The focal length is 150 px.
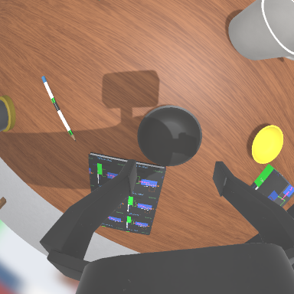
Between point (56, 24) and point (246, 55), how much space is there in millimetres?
340

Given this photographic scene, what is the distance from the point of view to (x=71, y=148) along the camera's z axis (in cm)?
28.6

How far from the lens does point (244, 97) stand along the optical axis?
0.692 feet

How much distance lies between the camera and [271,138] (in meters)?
0.227

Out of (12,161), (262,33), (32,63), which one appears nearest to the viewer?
(262,33)

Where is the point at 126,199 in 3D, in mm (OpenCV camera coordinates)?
(-44, 110, 309)

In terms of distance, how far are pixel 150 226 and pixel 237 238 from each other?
0.298 m

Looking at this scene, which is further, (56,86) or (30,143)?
(30,143)

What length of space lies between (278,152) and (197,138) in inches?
7.03

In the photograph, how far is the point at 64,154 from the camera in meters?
0.294

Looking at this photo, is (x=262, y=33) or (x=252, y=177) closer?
(x=262, y=33)

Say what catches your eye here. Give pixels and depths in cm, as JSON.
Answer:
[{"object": "mug", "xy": [260, 37], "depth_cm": 10.9}, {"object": "pencil", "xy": [57, 107], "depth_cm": 24.8}, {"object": "box", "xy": [274, 186], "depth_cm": 21.4}, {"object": "bowl", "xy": [169, 135], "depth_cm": 25.0}, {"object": "book", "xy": [142, 196], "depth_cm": 30.1}]

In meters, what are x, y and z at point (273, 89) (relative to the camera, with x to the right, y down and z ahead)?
(0.226, -0.107, 0.194)

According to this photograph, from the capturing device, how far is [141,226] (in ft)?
1.132

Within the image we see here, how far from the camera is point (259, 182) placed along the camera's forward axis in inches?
10.16

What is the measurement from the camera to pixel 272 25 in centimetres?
12.7

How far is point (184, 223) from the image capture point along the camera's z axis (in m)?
0.343

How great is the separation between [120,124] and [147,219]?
0.224 m
